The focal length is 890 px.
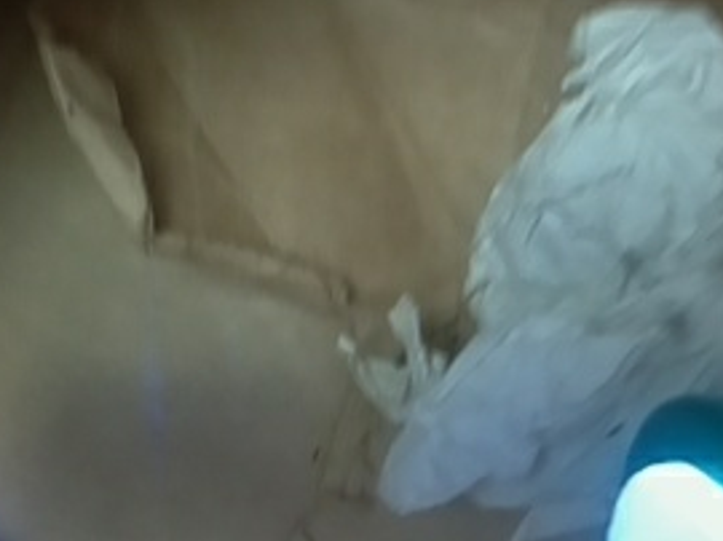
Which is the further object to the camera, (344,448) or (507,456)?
(344,448)

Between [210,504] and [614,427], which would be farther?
[210,504]

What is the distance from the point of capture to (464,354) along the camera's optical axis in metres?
0.096

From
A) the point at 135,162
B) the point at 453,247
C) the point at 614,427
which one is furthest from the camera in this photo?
the point at 453,247

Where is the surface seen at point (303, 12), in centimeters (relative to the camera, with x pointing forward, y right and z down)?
(13.2, -0.8, -3.9)

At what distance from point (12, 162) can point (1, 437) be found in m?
0.040

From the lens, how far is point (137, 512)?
0.403ft

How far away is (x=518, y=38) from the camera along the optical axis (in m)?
0.136

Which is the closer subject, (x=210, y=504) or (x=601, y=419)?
(x=601, y=419)

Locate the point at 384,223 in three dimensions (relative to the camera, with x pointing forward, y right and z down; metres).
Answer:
(0.128, 0.003, -0.007)

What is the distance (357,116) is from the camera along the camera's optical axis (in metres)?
0.130

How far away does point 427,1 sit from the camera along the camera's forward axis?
0.135 meters

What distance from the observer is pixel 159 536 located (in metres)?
0.122

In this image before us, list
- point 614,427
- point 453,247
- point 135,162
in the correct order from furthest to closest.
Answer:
1. point 453,247
2. point 135,162
3. point 614,427

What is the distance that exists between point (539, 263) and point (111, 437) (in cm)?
6.6

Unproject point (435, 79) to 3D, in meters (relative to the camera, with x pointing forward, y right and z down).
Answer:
(0.134, 0.011, -0.029)

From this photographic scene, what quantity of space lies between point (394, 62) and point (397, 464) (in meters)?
0.062

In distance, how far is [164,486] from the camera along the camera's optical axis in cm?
12.4

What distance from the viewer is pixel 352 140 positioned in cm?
12.9

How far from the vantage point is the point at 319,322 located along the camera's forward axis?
5.04 inches

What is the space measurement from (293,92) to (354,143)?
12mm

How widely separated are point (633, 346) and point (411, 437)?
27mm

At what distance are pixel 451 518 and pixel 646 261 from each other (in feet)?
0.182
